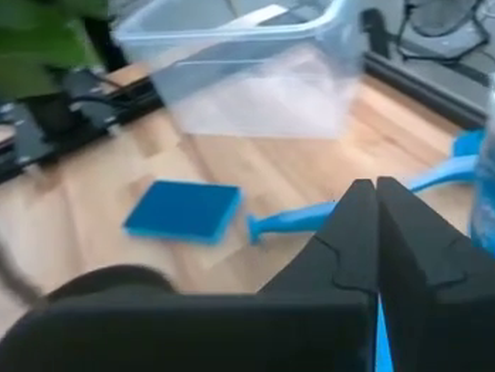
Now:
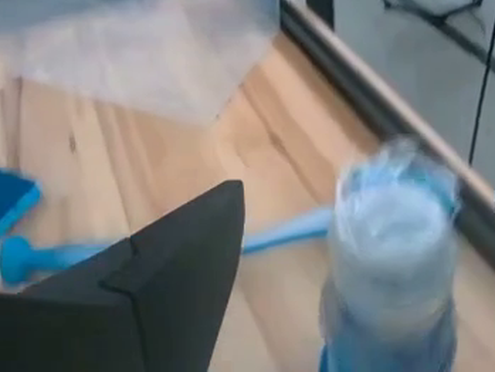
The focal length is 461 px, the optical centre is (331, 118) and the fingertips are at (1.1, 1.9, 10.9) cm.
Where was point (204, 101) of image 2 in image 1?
[331, 124]
